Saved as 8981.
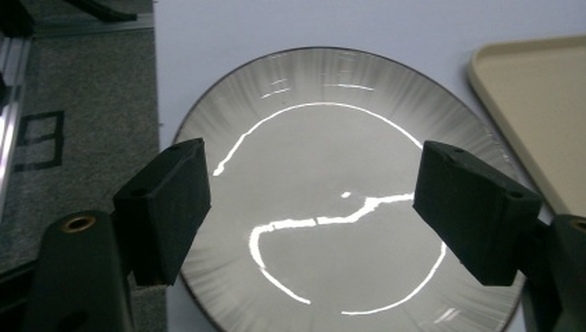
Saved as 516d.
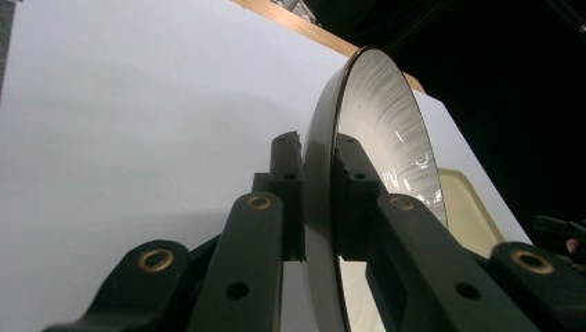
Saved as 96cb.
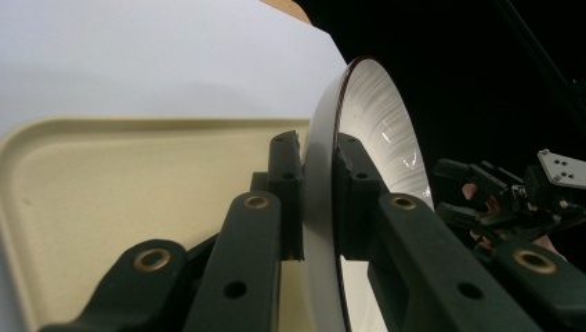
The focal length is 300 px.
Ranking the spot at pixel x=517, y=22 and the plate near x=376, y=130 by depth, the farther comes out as the spot at pixel x=517, y=22.
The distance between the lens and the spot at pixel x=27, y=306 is 113 millimeters.
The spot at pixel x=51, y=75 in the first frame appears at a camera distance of 984 millimeters.
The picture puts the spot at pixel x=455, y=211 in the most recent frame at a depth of 343 millimeters.
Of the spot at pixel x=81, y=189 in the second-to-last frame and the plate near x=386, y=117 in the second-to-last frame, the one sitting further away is the plate near x=386, y=117 in the second-to-last frame.
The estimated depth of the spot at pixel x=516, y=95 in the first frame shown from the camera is 232 millimeters.
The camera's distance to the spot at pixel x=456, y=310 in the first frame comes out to 141 millimeters.
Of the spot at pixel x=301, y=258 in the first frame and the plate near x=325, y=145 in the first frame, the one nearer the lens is the spot at pixel x=301, y=258 in the first frame.
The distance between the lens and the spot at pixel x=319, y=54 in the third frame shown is 546 millimeters.
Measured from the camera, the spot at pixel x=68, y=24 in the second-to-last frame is 212 millimeters away.
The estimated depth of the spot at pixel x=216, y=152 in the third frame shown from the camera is 233 millimeters.
